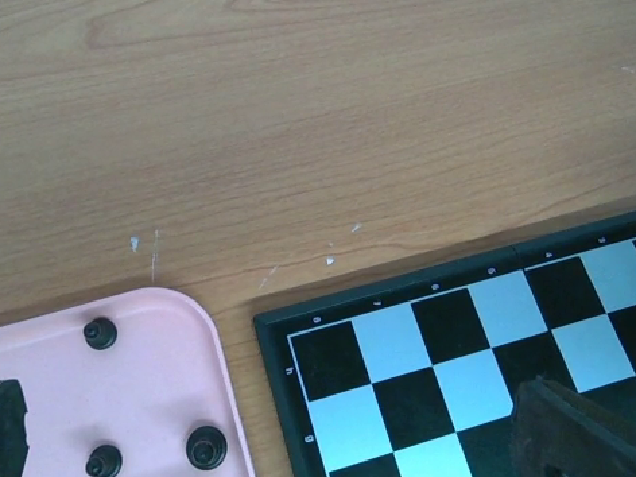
If the end effector travels 20cm straight along where it's pointed, does it stop short of the board at pixel x=395, y=375? No.
is the pink tray at pixel x=138, y=395 more right than the gripper fingers No.
State whether the board at pixel x=395, y=375 appears left or right of the gripper. Right.
Depth reading at the pink tray at pixel x=138, y=395? 25.9cm.
